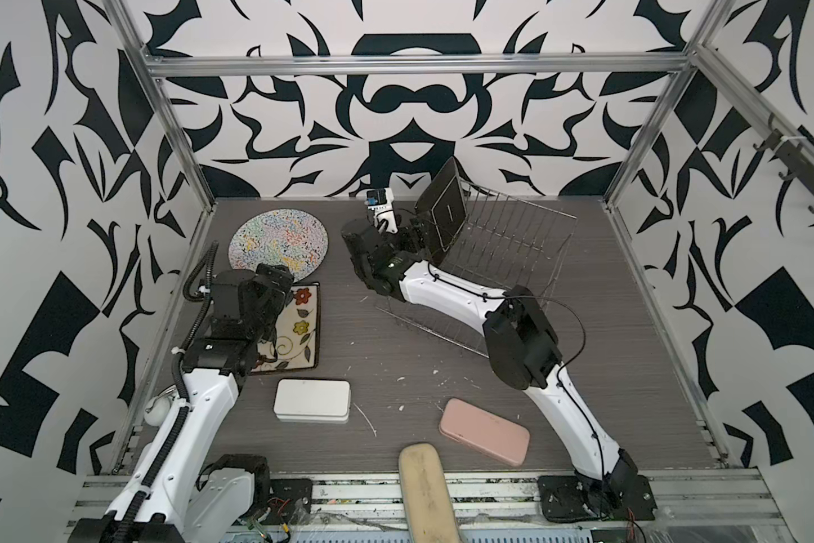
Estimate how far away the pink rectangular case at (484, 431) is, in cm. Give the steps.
Edge pixels: (441, 414), (528, 448)
Actual size: about 17.0 cm
Apparent size = sqrt((528 - 441)^2 + (448 - 414)^2) = 93 px
Focal length: about 430 px
Distance from the camera = focal length * actual size / apparent size = 430 * 17.0 / 93 = 78.6 cm
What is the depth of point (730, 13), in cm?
86.0
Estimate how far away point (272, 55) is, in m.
0.965
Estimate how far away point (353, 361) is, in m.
0.935
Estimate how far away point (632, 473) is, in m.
0.668
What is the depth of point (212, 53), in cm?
95.8
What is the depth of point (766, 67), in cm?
77.1
